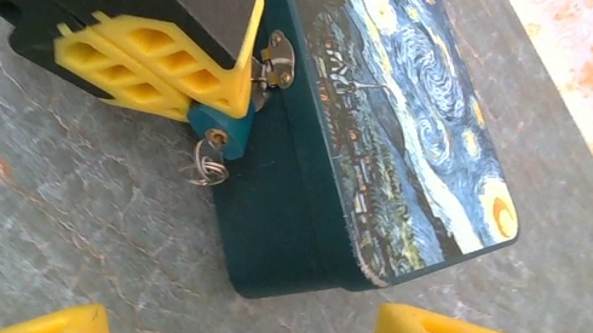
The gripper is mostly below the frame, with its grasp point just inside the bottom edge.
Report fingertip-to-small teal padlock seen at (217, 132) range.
3.0 inches.
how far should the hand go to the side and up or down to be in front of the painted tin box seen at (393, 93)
Right by 2.5 inches / up by 0.2 inches.
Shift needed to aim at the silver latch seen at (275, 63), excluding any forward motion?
Right by 0.5 inches / up by 0.9 inches.
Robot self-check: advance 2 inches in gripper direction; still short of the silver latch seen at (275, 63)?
Yep.
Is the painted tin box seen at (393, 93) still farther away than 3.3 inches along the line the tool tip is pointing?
Yep.
